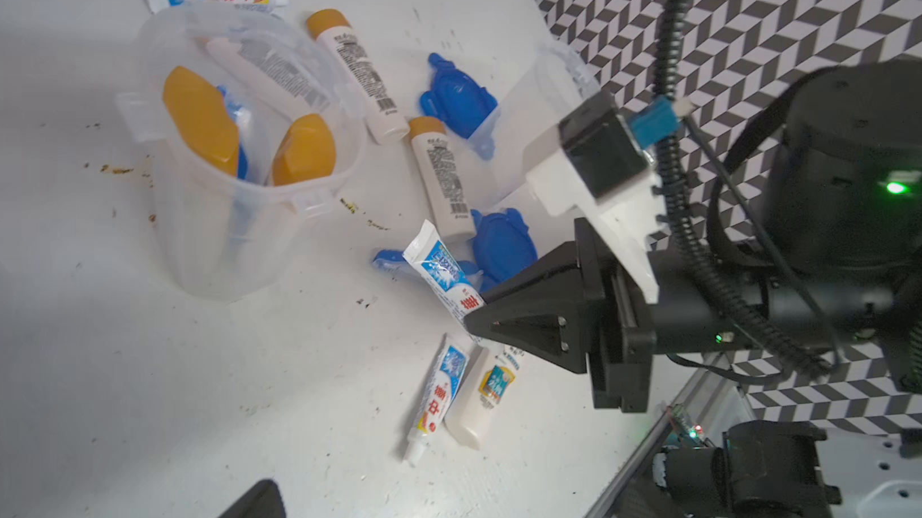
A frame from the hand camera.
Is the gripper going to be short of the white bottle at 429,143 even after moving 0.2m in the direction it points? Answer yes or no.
yes

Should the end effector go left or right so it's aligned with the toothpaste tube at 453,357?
right

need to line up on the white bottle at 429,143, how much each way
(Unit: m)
left 0.005m and up 0.029m

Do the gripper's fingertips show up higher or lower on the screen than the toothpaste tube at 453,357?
lower

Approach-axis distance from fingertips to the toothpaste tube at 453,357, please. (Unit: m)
0.196m

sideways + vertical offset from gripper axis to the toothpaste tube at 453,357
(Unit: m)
right 0.015m and down 0.116m

